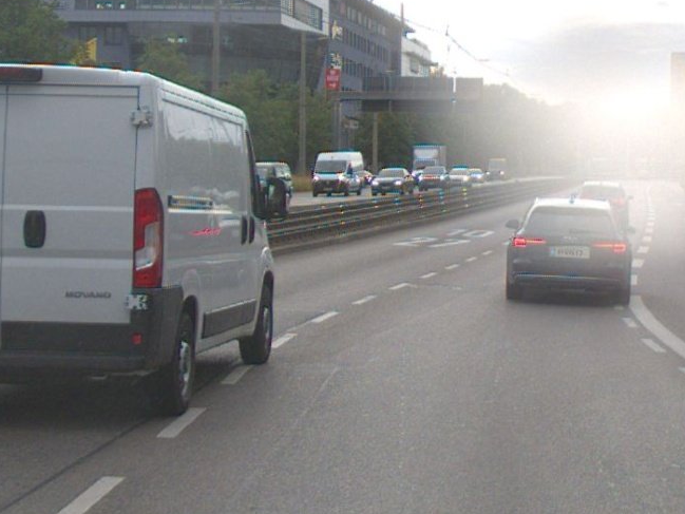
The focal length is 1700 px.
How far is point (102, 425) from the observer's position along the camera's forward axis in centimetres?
1184

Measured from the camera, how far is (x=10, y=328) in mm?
10476

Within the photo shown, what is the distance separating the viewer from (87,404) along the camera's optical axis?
36.6 ft

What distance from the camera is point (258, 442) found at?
11.0 m

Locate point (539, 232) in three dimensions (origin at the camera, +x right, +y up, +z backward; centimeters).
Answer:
(267, 31, -2299)

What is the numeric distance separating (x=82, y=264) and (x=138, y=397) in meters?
0.94

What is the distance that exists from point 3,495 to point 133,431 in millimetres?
1615

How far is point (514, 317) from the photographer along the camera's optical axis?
74.7ft

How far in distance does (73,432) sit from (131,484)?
6.69 feet

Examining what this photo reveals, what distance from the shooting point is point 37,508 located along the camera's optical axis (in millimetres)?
8758

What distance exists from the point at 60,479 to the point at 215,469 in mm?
924

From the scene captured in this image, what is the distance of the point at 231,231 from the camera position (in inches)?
511

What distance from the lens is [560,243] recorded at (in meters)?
23.0

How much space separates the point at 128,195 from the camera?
10331mm

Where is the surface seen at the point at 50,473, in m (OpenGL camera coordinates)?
(-1.61, -1.14, -9.79)

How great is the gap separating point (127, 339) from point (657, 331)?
1156 cm

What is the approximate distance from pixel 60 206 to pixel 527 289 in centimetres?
1347

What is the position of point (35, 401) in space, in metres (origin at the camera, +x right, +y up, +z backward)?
(-1.87, -0.83, -10.74)
